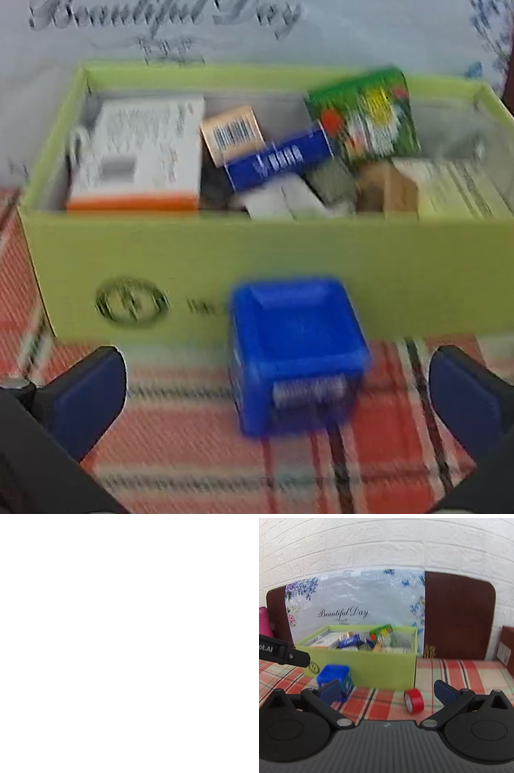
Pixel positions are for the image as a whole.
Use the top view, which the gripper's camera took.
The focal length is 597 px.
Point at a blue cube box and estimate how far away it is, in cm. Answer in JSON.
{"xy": [297, 357], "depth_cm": 24.2}
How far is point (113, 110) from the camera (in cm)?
36.2
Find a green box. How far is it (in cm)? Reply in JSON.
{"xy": [301, 277], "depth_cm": 28.0}
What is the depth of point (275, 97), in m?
0.393
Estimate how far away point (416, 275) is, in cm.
28.8
